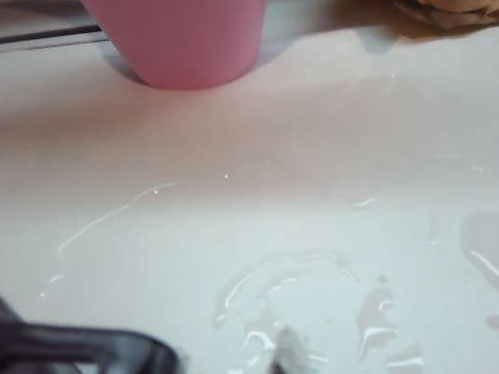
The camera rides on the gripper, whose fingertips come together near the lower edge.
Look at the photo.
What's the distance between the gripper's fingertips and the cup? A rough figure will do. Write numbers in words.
Nineteen centimetres.
